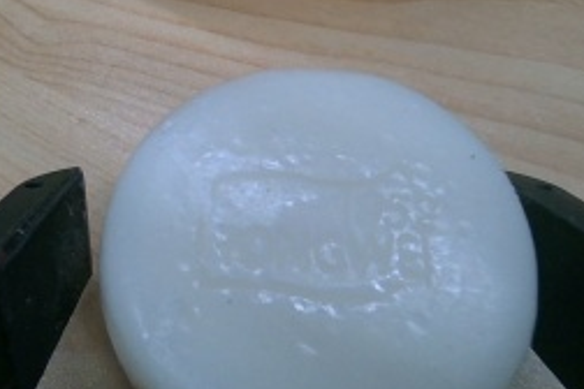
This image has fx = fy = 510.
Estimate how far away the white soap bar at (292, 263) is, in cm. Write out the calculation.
Real size ≈ 5.6 cm
Opposite edges: (103, 263), (534, 263)
Apparent size = 534 − 103 = 431 px
Depth = focal length × real size / apparent size = 510 × 5.6 / 431 = 6.6 cm
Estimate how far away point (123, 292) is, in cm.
6.5
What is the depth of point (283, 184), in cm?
6.6
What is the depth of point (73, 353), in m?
0.099
